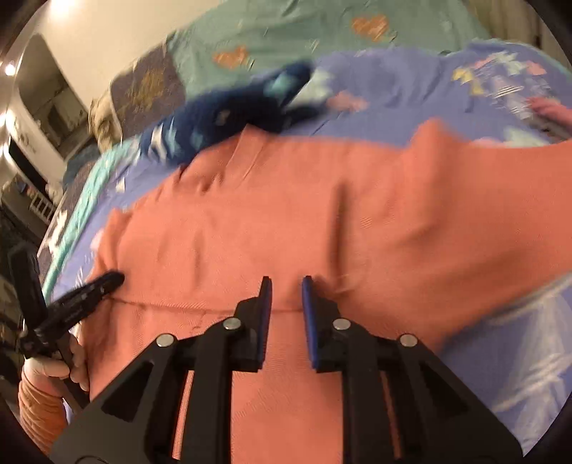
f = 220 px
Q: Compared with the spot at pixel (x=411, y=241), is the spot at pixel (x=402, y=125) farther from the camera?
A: yes
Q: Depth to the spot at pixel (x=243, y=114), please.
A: 217 millimeters
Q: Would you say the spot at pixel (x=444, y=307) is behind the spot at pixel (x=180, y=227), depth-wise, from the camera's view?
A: no
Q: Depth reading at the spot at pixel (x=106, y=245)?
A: 251 millimeters
